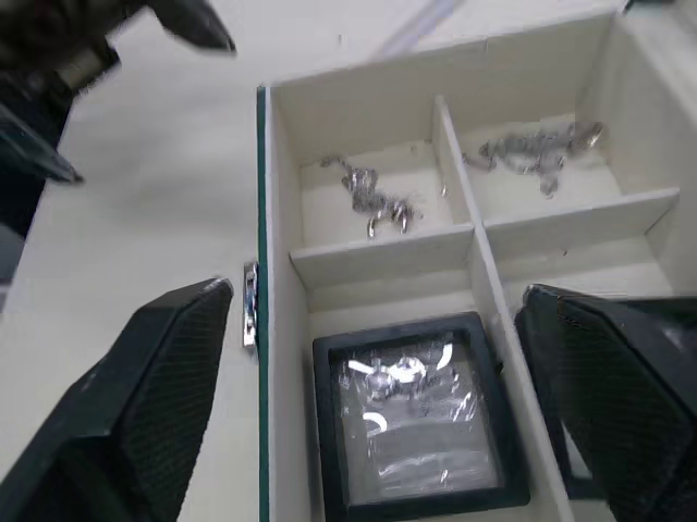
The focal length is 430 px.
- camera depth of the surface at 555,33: 0.190 metres.
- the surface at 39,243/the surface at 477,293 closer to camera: The surface at 477,293.
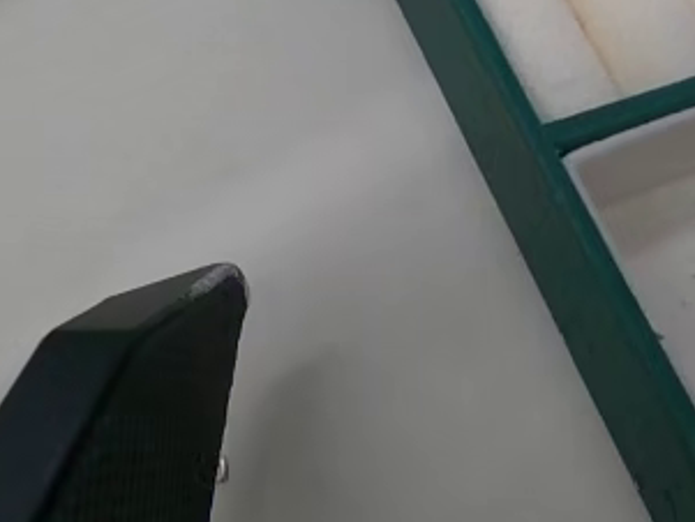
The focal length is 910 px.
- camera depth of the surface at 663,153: 0.110 metres.
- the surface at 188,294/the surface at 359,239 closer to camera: The surface at 188,294.
